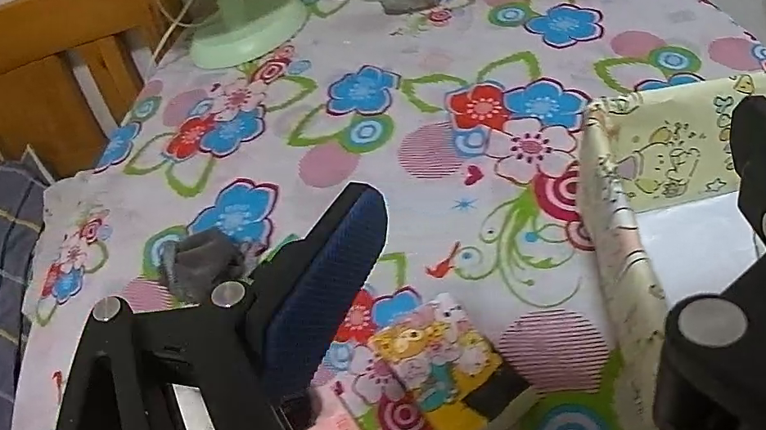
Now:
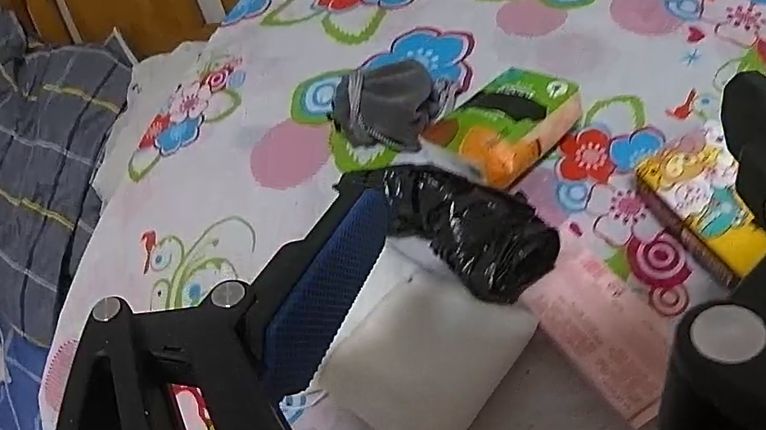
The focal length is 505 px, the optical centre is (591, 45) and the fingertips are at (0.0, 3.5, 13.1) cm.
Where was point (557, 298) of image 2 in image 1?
out of view
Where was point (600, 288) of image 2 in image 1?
out of view
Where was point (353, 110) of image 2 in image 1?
[171, 280]
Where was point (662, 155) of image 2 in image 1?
[397, 328]
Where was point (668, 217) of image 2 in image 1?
[403, 385]
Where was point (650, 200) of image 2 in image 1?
[390, 368]
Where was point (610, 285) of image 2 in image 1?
out of view
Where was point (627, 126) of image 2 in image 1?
[389, 286]
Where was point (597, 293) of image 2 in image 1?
out of view
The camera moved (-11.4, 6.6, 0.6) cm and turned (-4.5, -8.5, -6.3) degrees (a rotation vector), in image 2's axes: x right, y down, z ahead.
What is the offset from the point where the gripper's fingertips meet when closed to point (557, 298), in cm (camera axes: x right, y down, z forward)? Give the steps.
Same point in image 1: out of view, so can't triangulate
Estimated depth ≈ 18.6 cm
Right of the camera ≈ -1.4 cm
Down from the camera ≈ 10.3 cm
From the fingertips = (right, down, depth) - fingertips = (-1.4, 10.3, 18.6) - (0.0, 3.5, 13.1) = (-1.4, 6.8, 5.5) cm
Is that point where the fingertips would close? no
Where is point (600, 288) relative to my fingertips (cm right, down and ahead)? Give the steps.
Same point in image 1: out of view, so can't triangulate
Estimated depth ≈ 18.9 cm
Right of the camera ≈ 0.4 cm
Down from the camera ≈ 9.9 cm
From the fingertips = (right, down, depth) - fingertips = (0.4, 9.9, 18.9) - (0.0, 3.5, 13.1) = (0.4, 6.4, 5.8) cm
Is that point where the fingertips would close? no
